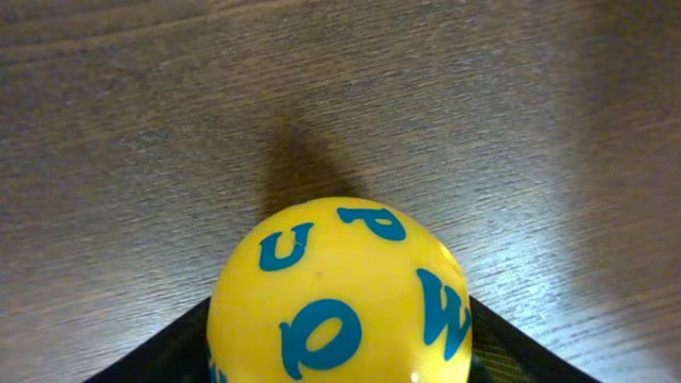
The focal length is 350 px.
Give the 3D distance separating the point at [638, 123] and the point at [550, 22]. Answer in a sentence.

The segment joining the point at [638, 123] and the point at [550, 22] has a length of 4.9 cm.

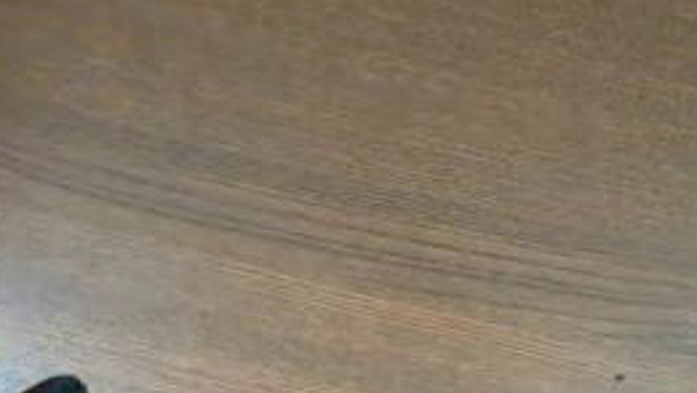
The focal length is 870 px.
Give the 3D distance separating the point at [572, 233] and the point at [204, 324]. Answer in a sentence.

The segment joining the point at [572, 233] and the point at [204, 324] has a length of 16.8 cm.

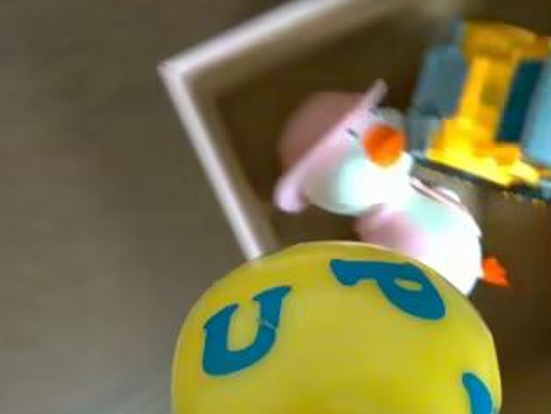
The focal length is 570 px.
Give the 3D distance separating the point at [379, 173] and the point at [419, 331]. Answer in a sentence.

The segment joining the point at [379, 173] and the point at [419, 331] has a length of 16.1 cm.

